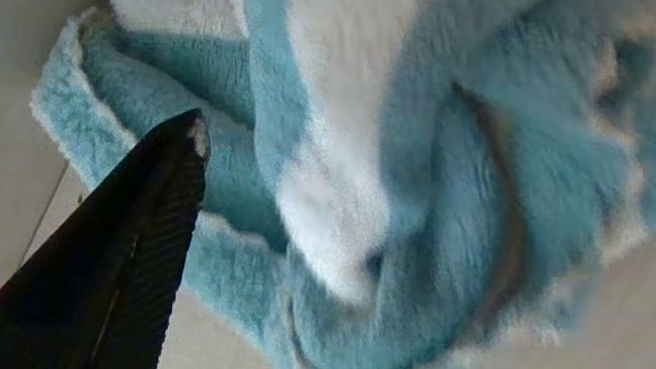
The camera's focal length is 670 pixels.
I need to know: is pixel (247,350) nearer the camera than pixel (31,326) is? Reply YES or NO. -> NO
What's the difference between how far pixel (482,276) is and how far pixel (42,271) is from the camera? -> About 5.7 centimeters
Find the distance between pixel (225,106) and the camera. -> About 20.6 centimeters
If I drew a straight line from pixel (35,228) to pixel (247,350), how long would it be? -> About 10.7 centimeters
What is the Euclidean distance between pixel (482,276) and pixel (31,326)? -> About 9.3 centimeters
How far off is pixel (611,310) from whoever took this picture? -> About 21.8 centimeters
Give me the range from the camera to pixel (35,228). -> About 29.4 centimeters
Give the 3D distance separating pixel (42,271) and pixel (225,106). -> About 12.3 centimeters
